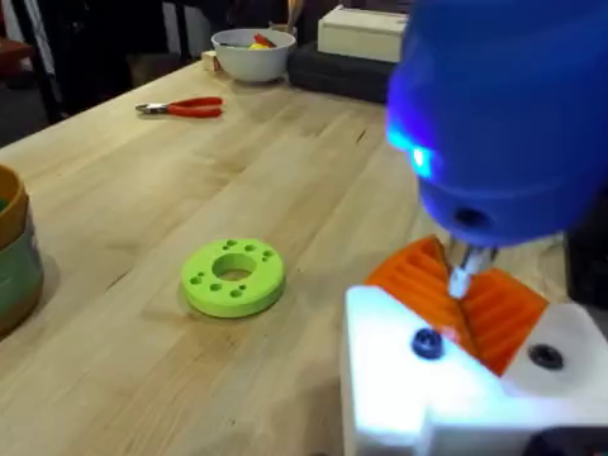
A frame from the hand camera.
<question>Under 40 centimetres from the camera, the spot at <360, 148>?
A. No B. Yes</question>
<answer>A</answer>
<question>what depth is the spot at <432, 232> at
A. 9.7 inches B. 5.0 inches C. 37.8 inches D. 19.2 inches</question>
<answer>D</answer>
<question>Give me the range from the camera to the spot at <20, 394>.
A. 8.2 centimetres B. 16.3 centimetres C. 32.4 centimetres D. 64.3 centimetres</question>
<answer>C</answer>
